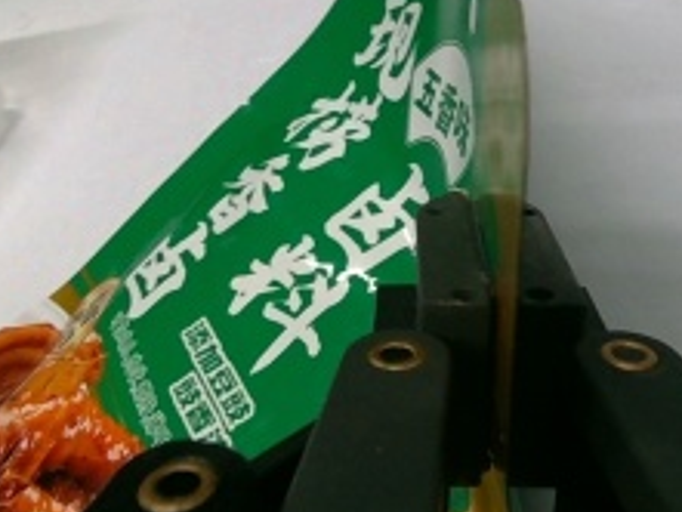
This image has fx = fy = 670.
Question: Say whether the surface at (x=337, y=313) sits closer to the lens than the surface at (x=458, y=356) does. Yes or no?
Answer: no

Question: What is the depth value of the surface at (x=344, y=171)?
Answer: approximately 6.8 inches

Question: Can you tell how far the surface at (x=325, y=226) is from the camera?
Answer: approximately 6.5 inches

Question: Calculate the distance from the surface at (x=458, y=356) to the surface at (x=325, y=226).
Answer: approximately 3.5 inches

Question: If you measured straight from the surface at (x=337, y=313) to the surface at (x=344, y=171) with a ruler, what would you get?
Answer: approximately 1.8 inches

